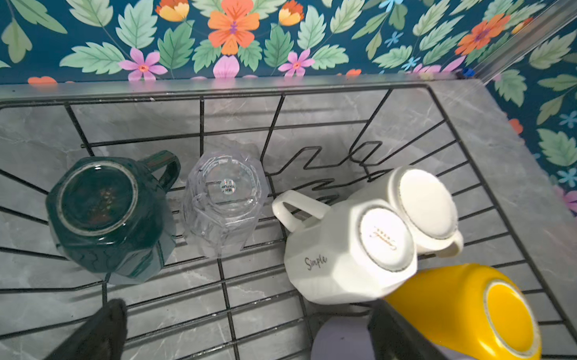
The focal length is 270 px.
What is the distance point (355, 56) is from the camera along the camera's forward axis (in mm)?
483

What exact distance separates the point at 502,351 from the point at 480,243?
0.247 meters

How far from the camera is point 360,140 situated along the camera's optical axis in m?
0.440

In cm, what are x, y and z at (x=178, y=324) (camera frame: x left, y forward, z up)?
(10.9, 25.5, -13.3)

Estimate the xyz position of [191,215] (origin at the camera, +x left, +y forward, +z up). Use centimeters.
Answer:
(8.2, 21.4, -2.8)

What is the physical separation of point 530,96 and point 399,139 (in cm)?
35.8

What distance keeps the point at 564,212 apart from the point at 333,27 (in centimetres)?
50.0

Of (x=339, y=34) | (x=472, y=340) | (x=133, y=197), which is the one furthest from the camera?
(x=339, y=34)

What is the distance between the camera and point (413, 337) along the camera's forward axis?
0.264 feet

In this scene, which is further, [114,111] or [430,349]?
[114,111]

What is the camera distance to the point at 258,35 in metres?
0.372

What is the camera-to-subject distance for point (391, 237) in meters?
0.220

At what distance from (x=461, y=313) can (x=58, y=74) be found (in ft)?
1.646

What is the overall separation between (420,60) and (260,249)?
49.0 centimetres

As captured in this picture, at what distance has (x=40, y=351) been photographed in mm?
212

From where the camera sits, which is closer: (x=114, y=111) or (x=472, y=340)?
(x=472, y=340)

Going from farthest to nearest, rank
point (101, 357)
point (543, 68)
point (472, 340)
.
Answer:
point (543, 68) → point (472, 340) → point (101, 357)

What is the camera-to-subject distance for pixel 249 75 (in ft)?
1.414

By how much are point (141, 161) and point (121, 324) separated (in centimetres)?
14.1

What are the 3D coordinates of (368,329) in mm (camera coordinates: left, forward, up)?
(-28, 107, -52)

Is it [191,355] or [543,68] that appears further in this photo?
[543,68]

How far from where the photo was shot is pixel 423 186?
0.958 feet

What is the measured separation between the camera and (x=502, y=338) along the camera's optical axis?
236 millimetres
